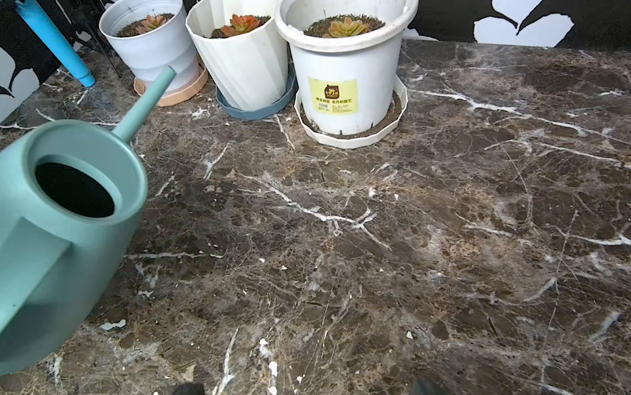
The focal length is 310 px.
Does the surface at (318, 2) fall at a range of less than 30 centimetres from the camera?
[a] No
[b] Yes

a

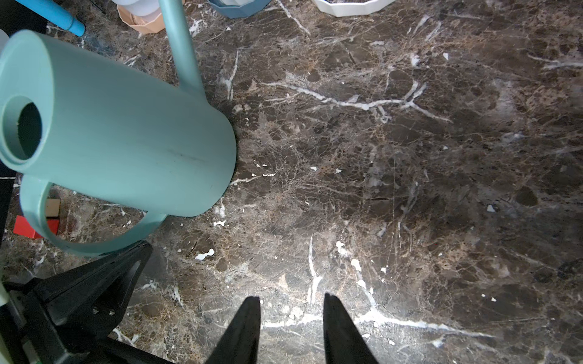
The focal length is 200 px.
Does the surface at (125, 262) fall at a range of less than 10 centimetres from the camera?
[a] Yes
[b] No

b

